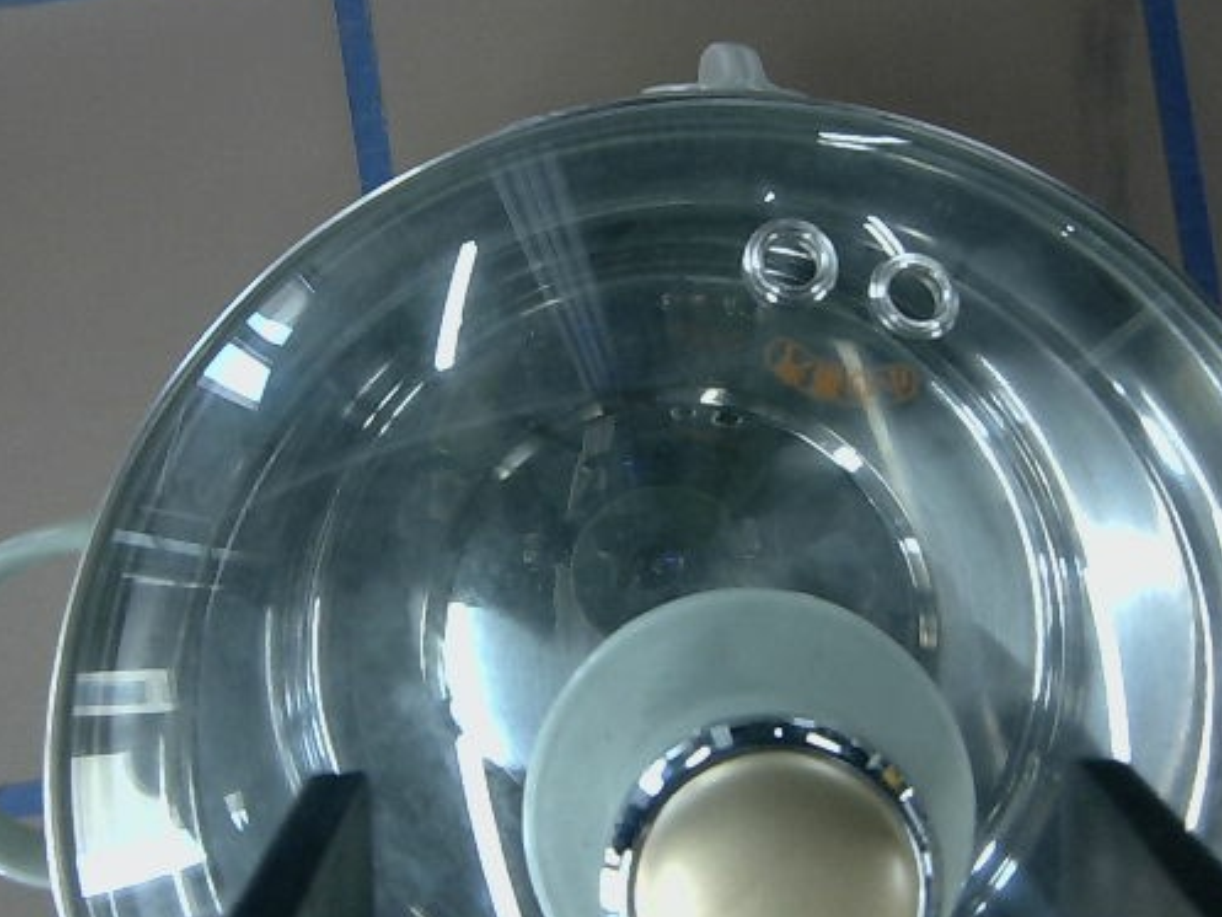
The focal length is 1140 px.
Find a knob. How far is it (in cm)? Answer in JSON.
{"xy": [778, 873], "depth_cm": 14.0}
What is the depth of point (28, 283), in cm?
33.5
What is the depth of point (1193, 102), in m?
0.343
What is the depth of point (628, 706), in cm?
16.2
